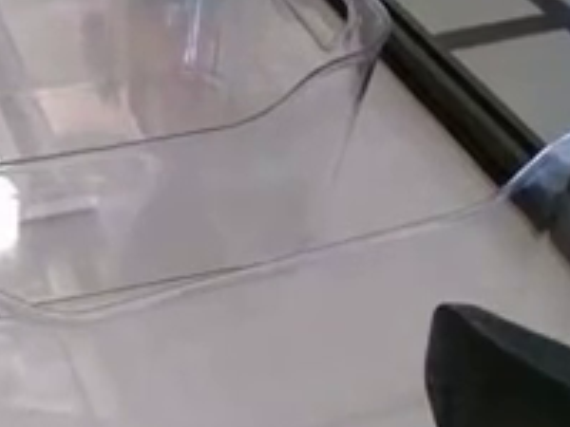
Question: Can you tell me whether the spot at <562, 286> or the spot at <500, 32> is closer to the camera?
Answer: the spot at <562, 286>

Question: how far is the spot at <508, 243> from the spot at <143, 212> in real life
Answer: 15.9cm

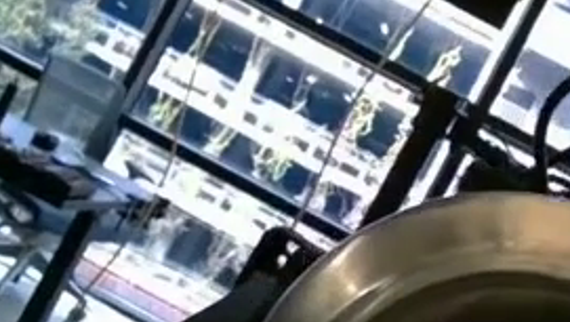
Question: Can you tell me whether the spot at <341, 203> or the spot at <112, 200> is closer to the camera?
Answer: the spot at <112, 200>

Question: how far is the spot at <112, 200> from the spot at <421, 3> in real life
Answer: 193.6cm

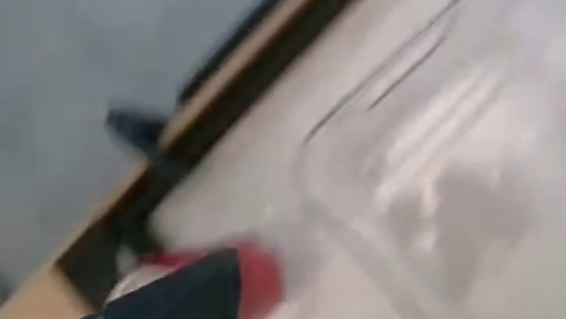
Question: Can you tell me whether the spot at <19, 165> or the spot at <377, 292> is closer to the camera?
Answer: the spot at <377, 292>

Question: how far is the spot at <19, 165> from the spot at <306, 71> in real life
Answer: 135.3cm

